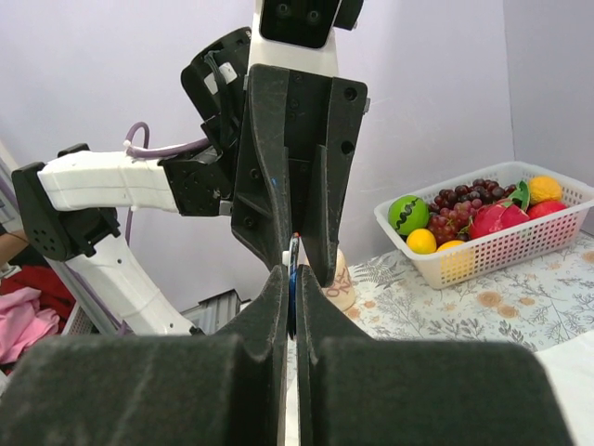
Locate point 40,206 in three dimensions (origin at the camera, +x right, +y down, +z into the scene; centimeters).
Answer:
(-29.5, -2.3, 41.5)

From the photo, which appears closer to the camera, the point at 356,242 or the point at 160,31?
the point at 160,31

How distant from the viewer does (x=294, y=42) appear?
0.22 metres

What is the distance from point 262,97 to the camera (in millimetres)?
199

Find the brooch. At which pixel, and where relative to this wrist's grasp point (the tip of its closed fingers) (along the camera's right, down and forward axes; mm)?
[292,249], offset (-1, -9, 11)

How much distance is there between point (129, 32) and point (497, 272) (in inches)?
31.93

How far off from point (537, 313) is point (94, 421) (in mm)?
677

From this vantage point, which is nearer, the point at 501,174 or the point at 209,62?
the point at 209,62

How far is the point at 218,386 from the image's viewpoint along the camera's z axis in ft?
0.10

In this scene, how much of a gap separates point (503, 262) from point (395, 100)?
1.283 feet

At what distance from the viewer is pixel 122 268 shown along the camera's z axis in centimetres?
49.0

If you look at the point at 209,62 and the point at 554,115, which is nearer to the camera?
the point at 209,62

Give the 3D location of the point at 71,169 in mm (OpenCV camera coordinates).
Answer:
(-247, -63, 394)

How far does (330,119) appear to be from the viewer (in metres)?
0.20

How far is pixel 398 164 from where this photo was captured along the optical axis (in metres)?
0.84

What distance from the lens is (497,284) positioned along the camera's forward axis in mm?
646

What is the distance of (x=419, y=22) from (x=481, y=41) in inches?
5.59

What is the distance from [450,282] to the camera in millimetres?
669
